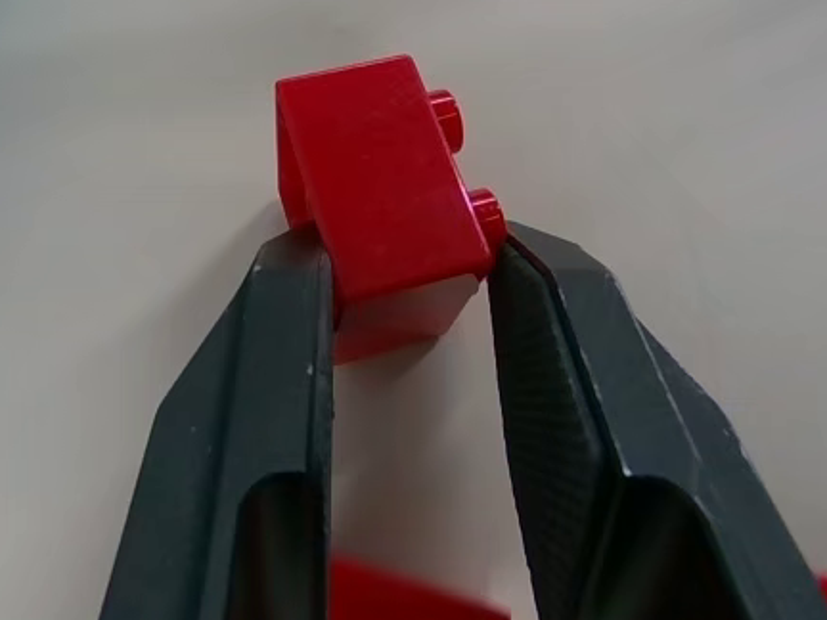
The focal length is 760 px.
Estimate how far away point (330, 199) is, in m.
0.090
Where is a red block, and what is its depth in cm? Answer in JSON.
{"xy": [368, 140], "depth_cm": 9.4}
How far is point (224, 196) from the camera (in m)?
0.126
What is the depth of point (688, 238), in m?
0.119
